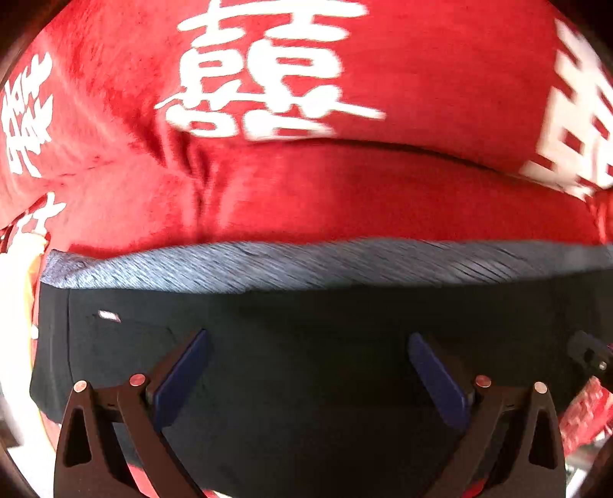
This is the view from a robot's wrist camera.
camera range to the red blanket at column 345, row 191 = 171 mm
distance camera to the grey heathered waistband at column 306, row 264 = 134 mm
the spot at column 304, row 382 camera depth = 114 mm
